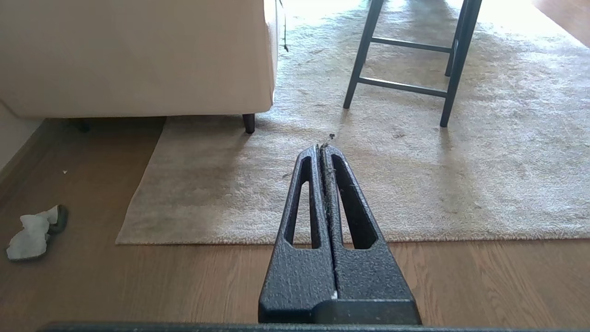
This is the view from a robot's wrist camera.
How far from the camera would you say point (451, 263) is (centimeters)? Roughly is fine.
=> Approximately 78 cm.
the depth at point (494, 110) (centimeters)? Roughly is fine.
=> Around 117 cm.
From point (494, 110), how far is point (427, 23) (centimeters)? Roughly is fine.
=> About 79 cm.
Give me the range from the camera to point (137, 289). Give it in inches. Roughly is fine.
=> The camera is 30 in from point (137, 289).
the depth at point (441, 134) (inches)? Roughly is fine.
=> That's 43 in.
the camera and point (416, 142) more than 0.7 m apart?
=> yes
